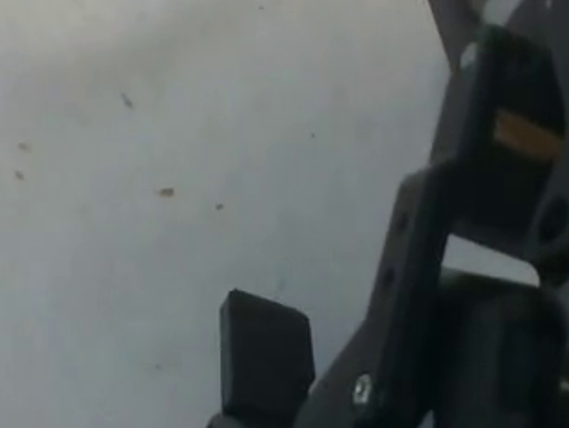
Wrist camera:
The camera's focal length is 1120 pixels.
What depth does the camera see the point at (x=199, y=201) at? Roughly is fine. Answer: 0.37 m.
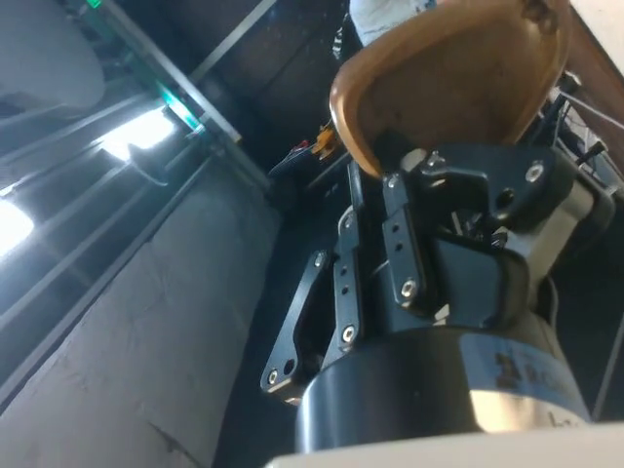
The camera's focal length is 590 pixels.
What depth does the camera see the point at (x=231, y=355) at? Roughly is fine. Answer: 3.23 m.
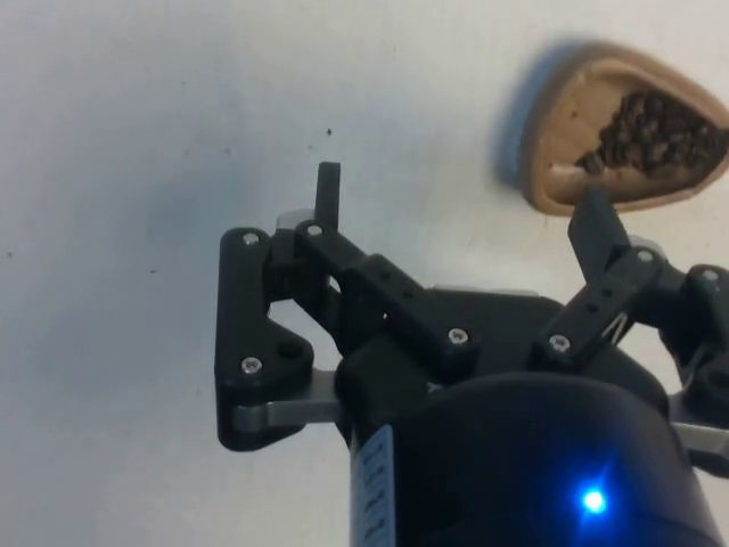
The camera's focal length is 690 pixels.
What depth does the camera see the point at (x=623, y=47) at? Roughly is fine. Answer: 0.30 m.
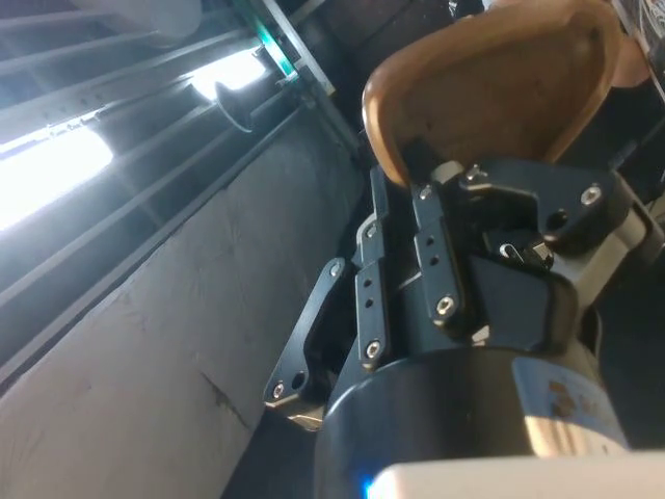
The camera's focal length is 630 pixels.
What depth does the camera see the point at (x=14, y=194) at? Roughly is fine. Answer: 2.19 m.
